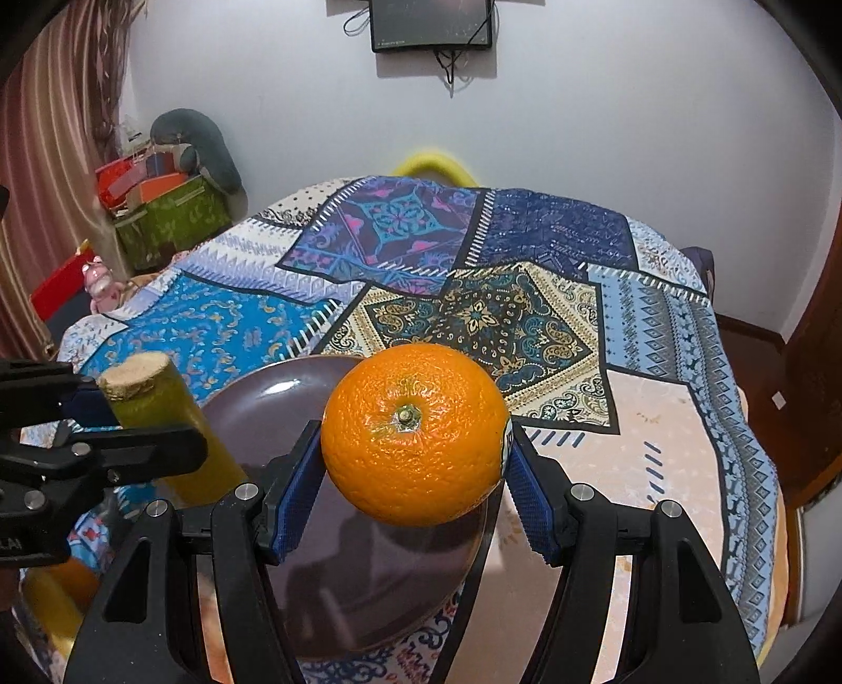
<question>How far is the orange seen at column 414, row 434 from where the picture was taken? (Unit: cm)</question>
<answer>About 8.8 cm.</answer>
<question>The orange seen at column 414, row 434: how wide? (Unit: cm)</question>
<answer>Looks like 5.6 cm.</answer>
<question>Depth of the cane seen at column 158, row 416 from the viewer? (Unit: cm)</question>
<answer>About 8.5 cm.</answer>
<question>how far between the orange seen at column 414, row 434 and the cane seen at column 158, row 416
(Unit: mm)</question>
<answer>My estimate is 87 mm.</answer>
